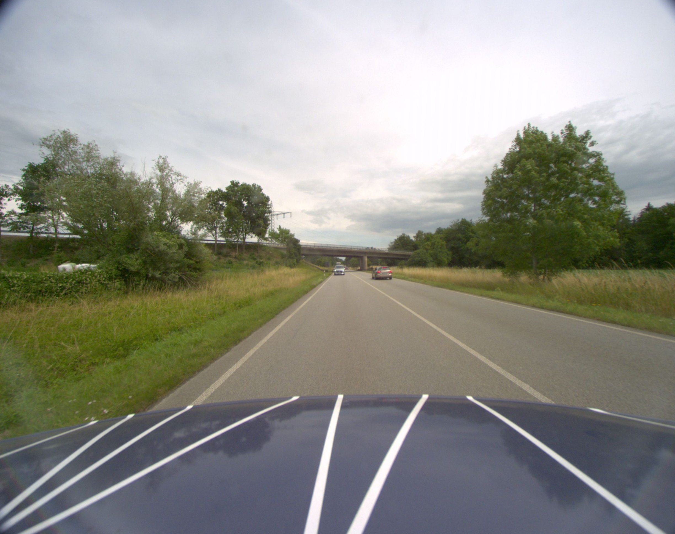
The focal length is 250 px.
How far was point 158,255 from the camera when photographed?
40.3 ft

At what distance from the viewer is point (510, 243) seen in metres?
16.3

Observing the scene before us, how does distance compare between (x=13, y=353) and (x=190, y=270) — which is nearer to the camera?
(x=13, y=353)

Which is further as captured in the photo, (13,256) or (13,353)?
(13,256)

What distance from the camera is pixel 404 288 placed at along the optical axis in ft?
57.6

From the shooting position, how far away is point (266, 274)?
110 ft

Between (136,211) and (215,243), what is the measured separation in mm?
43541

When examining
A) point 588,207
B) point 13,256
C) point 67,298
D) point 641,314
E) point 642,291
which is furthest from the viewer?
point 13,256

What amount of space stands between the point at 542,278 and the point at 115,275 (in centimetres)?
2184

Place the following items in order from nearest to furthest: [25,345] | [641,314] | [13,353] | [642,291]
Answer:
[13,353] < [25,345] < [641,314] < [642,291]

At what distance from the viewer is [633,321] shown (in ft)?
22.6

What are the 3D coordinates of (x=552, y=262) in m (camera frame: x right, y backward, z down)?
(11.57, -13.34, -0.22)

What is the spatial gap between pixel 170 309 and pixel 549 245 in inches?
760

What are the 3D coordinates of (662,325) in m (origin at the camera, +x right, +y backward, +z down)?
(8.40, -6.35, 1.51)

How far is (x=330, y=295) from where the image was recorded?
14.2 metres

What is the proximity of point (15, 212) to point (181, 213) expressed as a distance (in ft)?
131

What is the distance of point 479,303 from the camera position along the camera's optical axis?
1033cm

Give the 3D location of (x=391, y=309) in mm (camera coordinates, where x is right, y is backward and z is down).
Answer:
(2070, -9504, 1606)

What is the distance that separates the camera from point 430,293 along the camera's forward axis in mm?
14204

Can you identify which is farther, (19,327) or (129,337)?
(19,327)

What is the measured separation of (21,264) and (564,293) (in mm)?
55262

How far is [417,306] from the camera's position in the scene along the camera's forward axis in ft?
32.7

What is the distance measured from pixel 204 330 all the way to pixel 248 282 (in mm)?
15529
